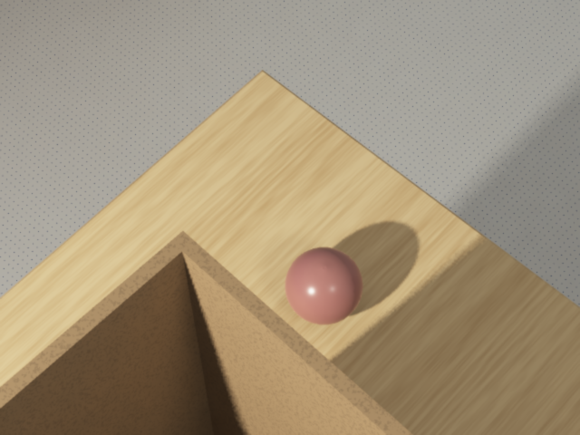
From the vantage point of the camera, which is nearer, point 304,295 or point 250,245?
point 304,295

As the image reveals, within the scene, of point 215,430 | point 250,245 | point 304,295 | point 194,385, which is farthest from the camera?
point 250,245

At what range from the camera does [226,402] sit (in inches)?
20.51

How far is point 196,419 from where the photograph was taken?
1.794 ft

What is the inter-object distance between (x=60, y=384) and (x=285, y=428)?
0.320 ft

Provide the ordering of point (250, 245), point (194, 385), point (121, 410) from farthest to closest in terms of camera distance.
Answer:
point (250, 245) > point (194, 385) > point (121, 410)

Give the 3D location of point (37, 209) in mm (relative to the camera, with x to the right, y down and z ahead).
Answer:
(-329, -10, 1641)

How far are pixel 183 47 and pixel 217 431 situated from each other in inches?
49.36

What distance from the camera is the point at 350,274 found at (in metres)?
0.63

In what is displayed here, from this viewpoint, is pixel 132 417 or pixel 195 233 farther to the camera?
pixel 195 233

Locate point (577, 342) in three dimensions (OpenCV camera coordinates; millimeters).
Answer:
(148, 64, 648)

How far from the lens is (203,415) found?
0.55 meters

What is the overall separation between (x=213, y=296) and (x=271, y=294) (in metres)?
0.23

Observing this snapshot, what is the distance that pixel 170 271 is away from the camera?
429mm

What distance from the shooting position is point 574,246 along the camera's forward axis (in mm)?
1608

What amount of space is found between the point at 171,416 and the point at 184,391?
14 millimetres

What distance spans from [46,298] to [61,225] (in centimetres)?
98.2

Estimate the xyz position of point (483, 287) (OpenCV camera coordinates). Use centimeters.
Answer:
(10.2, 3.7, 66.4)

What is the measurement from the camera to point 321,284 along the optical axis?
24.53 inches

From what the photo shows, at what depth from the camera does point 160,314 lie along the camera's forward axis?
0.45 m

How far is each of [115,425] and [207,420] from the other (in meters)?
0.08

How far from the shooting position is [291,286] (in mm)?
632

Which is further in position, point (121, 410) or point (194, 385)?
point (194, 385)
